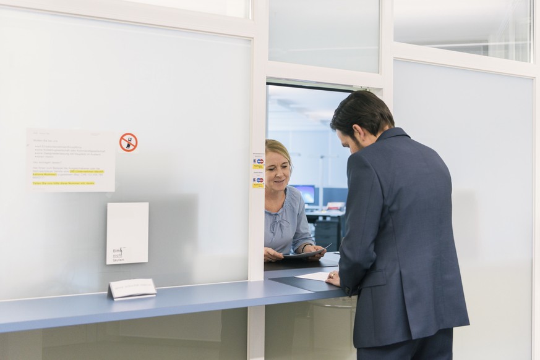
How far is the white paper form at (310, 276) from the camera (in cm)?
223.4
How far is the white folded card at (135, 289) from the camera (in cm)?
182.5
